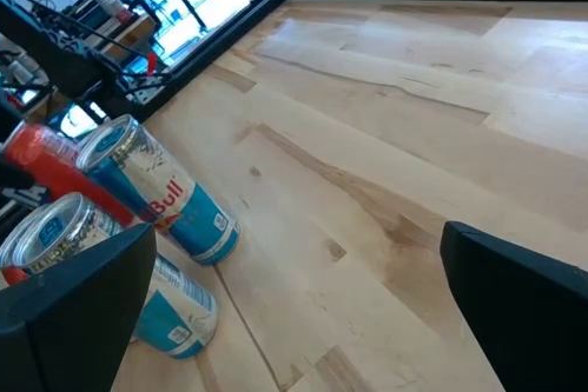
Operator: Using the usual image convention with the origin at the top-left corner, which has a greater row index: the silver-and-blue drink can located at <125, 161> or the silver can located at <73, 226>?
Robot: The silver can
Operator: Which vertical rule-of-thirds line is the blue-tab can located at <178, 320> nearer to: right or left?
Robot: Left
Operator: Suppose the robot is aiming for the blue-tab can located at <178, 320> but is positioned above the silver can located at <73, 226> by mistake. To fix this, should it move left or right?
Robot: Right
